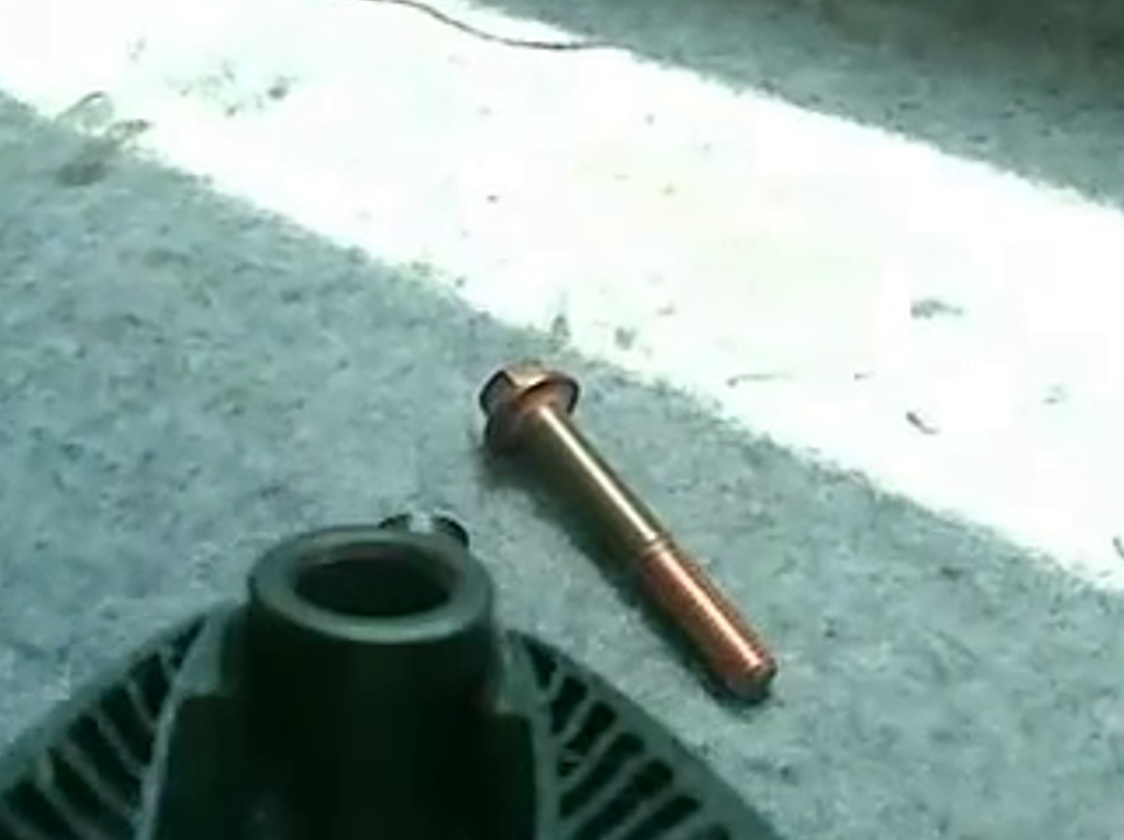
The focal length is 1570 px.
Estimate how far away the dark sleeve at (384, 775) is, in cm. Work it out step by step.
Physical size ~ 1.9 cm
Edges: (250, 775), (502, 775)
Size in pixels = 502 - 250 = 252 px
Depth = focal length * physical size / size in pixels = 1570 * 1.9 / 252 = 11.8 cm
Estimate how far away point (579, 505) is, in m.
0.29
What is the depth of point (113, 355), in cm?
32.6
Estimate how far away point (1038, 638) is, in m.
0.27
